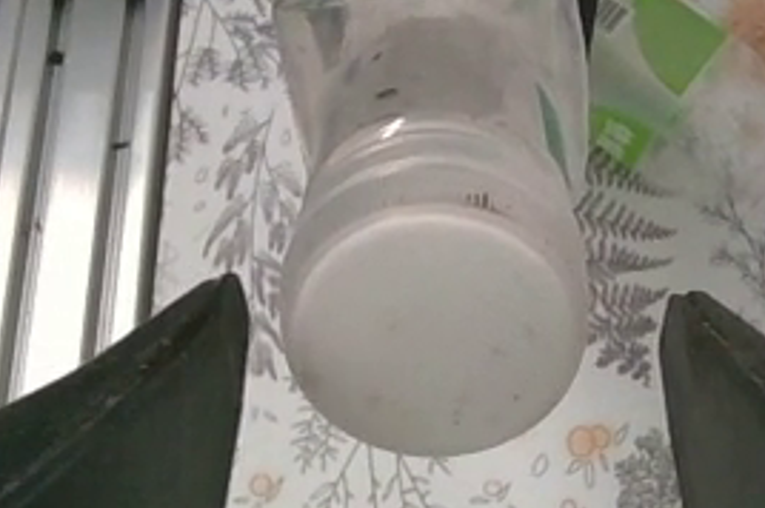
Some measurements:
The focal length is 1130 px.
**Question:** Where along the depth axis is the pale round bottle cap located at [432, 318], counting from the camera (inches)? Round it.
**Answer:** 6

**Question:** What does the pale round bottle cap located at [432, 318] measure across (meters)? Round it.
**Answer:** 0.04

